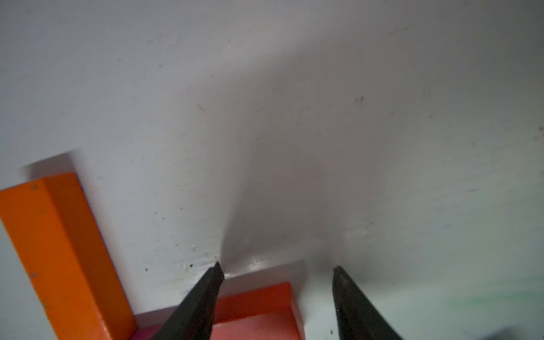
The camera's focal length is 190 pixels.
| camera range to the point at (293,73) (metres) | 0.084 |
| depth reading for the point at (154,61) (metres) | 0.085 |
| the point at (154,61) ↔ the point at (279,27) distance (metres) | 0.057 |
| viewer distance to the point at (279,27) (metres) | 0.081 |
| the point at (485,60) depth (from camera) (metres) | 0.079 |
| nearer of the point at (346,15) and the point at (325,284) | point at (346,15) |
